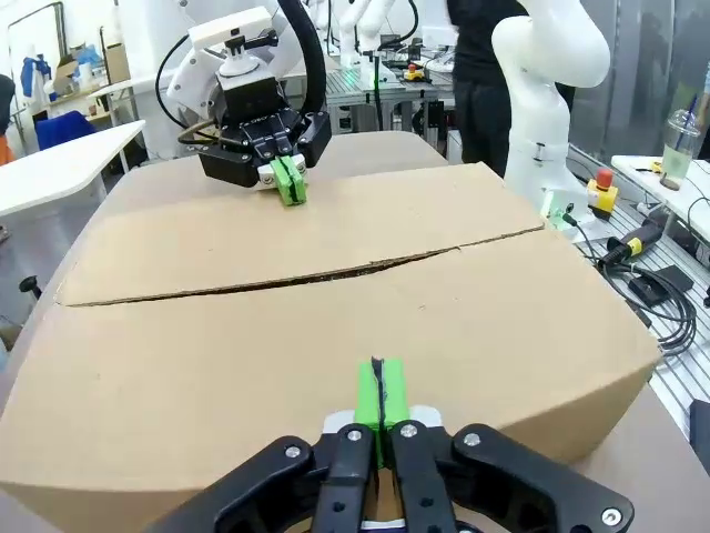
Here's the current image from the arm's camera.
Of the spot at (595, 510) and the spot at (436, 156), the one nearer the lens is the spot at (595, 510).
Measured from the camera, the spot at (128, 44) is 273 cm away.
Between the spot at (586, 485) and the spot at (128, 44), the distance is 392 cm.
